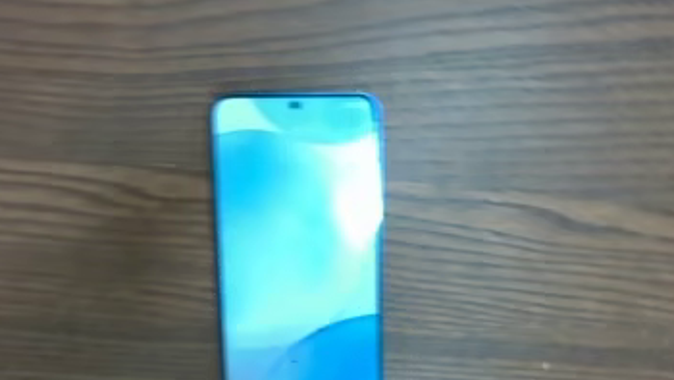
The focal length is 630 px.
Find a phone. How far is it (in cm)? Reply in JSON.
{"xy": [297, 141], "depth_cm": 28.0}
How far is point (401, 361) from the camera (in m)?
0.308
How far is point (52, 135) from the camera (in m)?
0.278
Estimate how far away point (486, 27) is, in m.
0.291
